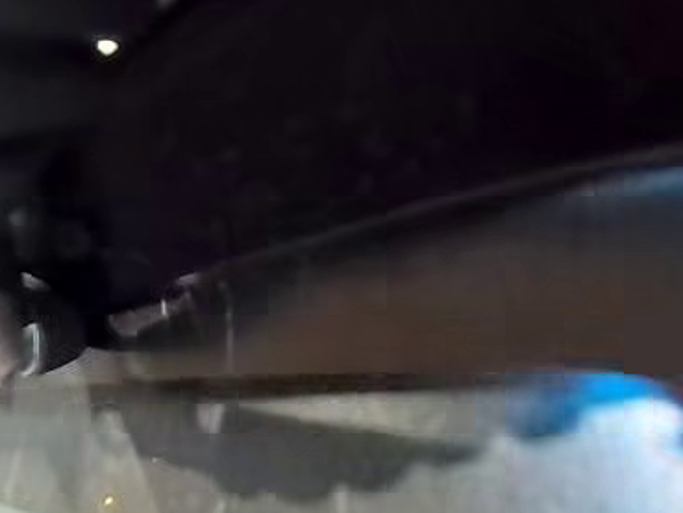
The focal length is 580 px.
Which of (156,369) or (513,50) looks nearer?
(513,50)

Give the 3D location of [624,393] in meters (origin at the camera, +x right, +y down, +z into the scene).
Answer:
(0.029, 0.014, 0.065)

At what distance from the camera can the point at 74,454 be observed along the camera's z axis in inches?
4.72

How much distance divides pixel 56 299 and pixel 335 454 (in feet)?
0.20

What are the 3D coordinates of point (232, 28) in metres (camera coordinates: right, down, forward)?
(-0.013, -0.026, 0.070)

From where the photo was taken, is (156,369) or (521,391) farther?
(156,369)

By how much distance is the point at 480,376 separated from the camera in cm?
7.3

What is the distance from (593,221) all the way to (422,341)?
0.02 meters

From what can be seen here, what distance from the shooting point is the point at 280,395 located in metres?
0.09

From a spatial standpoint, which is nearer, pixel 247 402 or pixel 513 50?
pixel 513 50

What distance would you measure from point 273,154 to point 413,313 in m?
0.03

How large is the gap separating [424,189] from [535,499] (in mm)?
39

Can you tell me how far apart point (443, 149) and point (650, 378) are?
34 millimetres

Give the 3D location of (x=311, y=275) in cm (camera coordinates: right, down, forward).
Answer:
(-0.4, 0.3, 8.7)

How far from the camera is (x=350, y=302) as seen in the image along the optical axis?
0.274 ft

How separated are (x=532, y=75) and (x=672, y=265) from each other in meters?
0.03

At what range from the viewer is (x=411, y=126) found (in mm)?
75

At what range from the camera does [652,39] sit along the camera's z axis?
67 millimetres

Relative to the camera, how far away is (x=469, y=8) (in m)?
0.07

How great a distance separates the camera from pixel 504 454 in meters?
0.07

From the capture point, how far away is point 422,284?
0.08 metres
